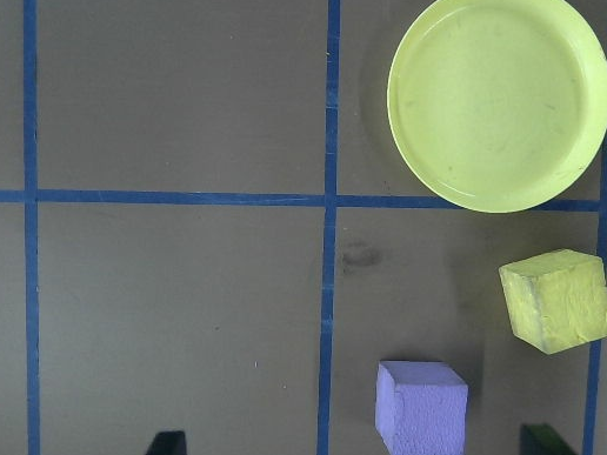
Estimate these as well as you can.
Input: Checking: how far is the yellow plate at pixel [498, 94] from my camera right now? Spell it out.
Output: forty-five centimetres
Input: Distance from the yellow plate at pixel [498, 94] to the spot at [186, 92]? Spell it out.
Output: twenty-six centimetres
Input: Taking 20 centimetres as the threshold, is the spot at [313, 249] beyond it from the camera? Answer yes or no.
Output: yes
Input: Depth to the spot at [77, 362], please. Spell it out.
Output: forty-five centimetres
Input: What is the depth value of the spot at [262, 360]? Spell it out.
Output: forty-six centimetres
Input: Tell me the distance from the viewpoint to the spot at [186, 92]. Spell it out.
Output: forty-four centimetres
